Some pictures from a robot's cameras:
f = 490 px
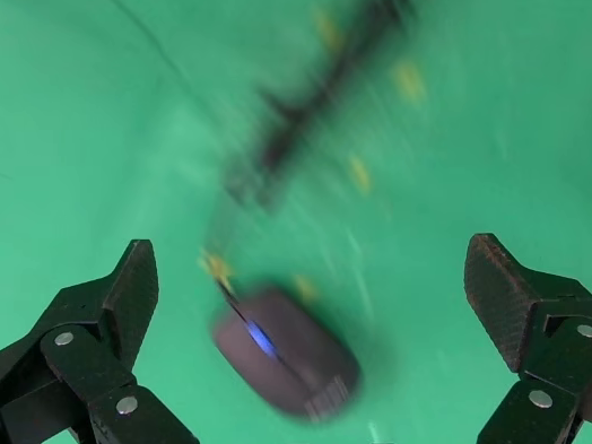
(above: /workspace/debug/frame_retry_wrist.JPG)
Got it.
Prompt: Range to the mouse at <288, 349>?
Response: 31.9 cm.

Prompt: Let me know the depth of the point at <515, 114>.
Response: 29.3 cm.

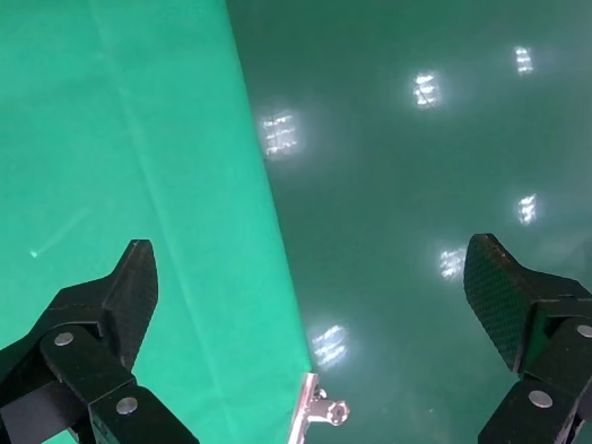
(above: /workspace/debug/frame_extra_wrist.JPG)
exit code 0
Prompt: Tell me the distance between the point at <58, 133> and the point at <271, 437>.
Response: 32.9 cm.

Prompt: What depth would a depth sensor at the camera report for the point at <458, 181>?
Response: 61.9 cm.

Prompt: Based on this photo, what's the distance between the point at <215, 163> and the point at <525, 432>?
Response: 34.6 cm.

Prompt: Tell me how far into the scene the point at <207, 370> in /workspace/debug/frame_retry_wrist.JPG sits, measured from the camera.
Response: 30.9 cm.

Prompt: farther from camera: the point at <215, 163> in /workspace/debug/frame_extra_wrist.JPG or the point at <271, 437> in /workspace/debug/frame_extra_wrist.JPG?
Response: The point at <271, 437> in /workspace/debug/frame_extra_wrist.JPG.

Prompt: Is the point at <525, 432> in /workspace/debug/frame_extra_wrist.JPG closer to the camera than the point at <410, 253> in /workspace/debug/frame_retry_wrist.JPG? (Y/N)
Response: Y.

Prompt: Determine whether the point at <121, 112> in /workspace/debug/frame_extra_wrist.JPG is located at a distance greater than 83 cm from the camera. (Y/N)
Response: N.

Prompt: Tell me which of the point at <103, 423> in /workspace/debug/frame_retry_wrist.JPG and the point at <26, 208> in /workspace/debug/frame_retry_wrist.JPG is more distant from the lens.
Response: The point at <26, 208> in /workspace/debug/frame_retry_wrist.JPG.

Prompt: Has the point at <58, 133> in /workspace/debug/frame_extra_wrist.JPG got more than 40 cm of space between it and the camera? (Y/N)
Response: N.

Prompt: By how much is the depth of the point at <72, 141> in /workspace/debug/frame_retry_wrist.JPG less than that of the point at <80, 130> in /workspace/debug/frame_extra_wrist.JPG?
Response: 9.4 cm.

